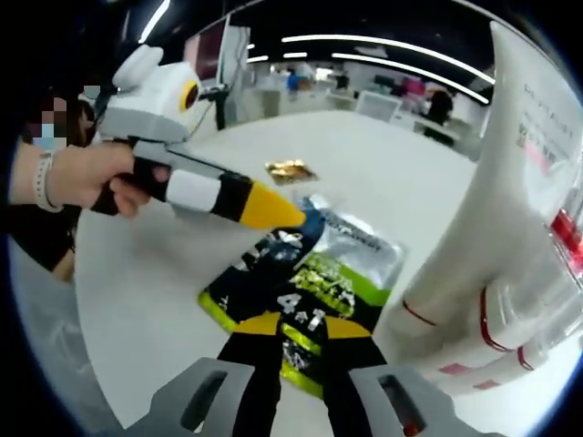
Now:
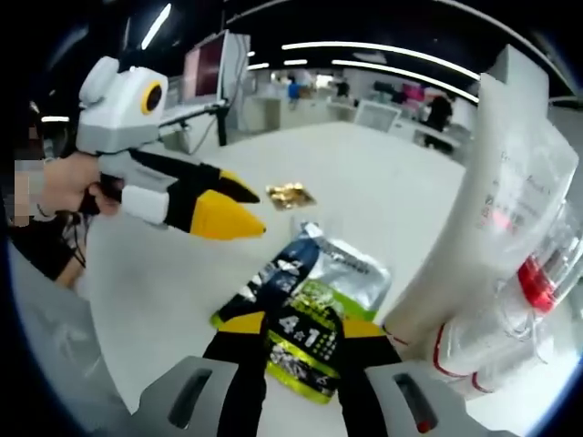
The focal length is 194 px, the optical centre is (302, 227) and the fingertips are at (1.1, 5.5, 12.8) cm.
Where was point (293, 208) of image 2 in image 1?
[294, 182]
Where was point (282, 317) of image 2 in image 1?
[282, 294]
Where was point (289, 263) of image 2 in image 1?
[290, 235]
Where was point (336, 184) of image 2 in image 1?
[340, 163]
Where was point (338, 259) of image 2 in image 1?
[346, 232]
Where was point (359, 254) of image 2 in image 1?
[369, 229]
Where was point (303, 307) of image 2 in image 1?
[306, 283]
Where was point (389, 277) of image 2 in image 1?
[402, 255]
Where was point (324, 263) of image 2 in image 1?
[331, 236]
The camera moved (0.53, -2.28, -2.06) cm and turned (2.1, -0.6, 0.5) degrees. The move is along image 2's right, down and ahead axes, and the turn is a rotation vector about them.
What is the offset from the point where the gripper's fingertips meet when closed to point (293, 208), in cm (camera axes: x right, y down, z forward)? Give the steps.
Same point in image 1: (294, 182)
Lens distortion: small
Corrected for the turn = (294, 182) rotated by (-2.1, 0.6, -0.5) degrees = (296, 190)
Shift in y = 190 - 208 = -18 px
Pixels from centre = 190 - 227 = -37 px
Depth = (focal length * move down - pixels from centre * move ahead) / shift = (194 * (-2.28) - (-37) * (-2.06)) / (-18) = (-442.32 - 76.22) / (-18) = -518.54 / (-18) = 28.8 cm
Right of the camera = (x - centre x) * depth / focal length = (293 - 302) * 28.8 / 194 = -1.3 cm
Down from the camera = (y - centre y) * depth / focal length = (208 - 227) * 28.8 / 194 = -2.8 cm
From the fingertips = (right, down, depth) - fingertips = (-1.3, -2.8, 28.8) - (1.1, 5.5, 12.8) = (-2.4, -8.3, 16.0) cm
Between the fingers? no
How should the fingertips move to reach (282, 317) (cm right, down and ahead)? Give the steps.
Same point in image 1: (282, 294)
Lens distortion: too large to triangulate
Depth by eye: about 15.3 cm
Right of the camera: about -1.7 cm
Down from the camera: about 7.7 cm
From the fingertips = (right, down, depth) - fingertips = (-1.7, 7.7, 15.3) - (1.1, 5.5, 12.8) = (-2.8, 2.2, 2.5) cm
Between the fingers? no
